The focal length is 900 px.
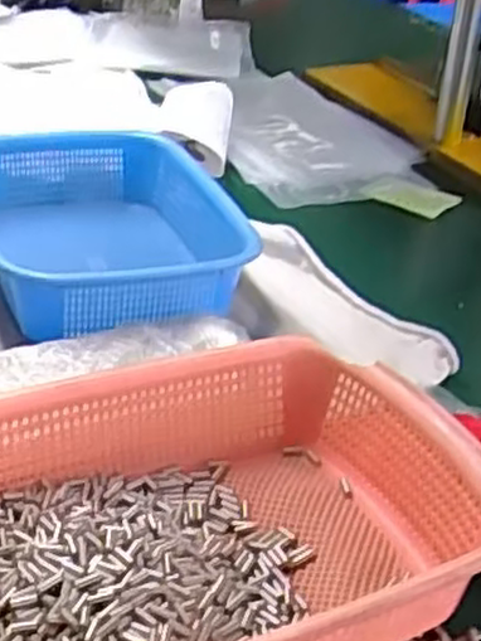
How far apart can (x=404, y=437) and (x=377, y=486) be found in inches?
1.52

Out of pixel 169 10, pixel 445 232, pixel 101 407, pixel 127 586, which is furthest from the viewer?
pixel 169 10

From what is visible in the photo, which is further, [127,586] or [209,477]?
[209,477]

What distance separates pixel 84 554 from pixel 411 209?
62.5cm

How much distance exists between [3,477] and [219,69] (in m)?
0.882

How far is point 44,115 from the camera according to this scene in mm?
1168

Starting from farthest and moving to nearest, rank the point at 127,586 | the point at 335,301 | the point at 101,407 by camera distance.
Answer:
the point at 335,301 → the point at 101,407 → the point at 127,586

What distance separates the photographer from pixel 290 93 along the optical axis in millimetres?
1267

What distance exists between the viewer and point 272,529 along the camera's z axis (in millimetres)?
518

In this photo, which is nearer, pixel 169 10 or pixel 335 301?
pixel 335 301

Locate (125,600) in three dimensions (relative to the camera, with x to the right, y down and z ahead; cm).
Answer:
(-5.5, 13.4, 42.0)

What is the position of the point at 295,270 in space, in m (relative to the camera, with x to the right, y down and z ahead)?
(0.048, -0.044, 0.817)

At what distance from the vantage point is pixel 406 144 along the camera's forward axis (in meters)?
1.117

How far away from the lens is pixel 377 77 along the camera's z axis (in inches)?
50.37

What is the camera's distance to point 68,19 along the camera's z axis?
1.342m

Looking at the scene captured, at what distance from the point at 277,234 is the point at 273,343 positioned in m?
0.287

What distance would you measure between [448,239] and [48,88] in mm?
536

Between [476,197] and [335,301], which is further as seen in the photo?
[476,197]

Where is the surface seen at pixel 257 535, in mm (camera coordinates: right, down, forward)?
(10, 124, 511)

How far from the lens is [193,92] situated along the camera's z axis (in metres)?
1.101

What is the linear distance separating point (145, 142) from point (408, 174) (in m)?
0.343

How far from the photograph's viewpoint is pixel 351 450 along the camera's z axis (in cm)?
56.4

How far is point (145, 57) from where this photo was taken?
1295mm
